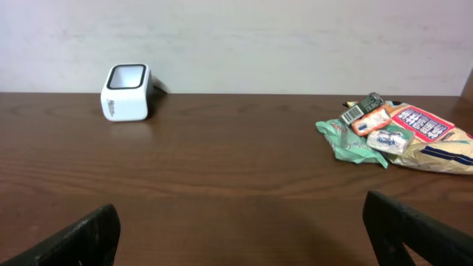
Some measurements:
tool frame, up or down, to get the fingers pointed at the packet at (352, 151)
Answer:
Down.
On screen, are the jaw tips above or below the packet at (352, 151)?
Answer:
Below.
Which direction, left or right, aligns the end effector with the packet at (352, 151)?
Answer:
Right.
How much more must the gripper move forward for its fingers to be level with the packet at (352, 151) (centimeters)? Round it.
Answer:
25 centimeters.
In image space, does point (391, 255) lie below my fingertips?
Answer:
Yes.
